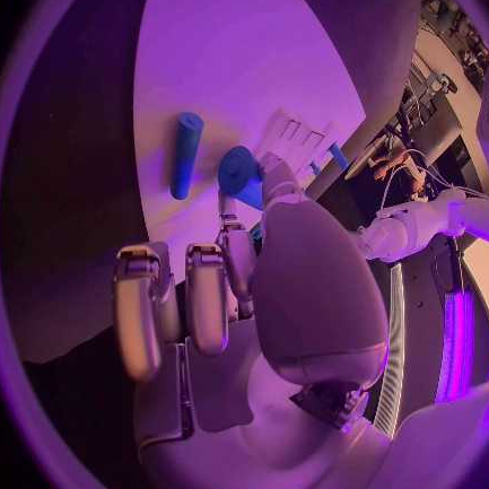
Q: What is the true length of the loose peg @ (185, 154), not its size in pixels, in inches?
A: About 1.9 inches.
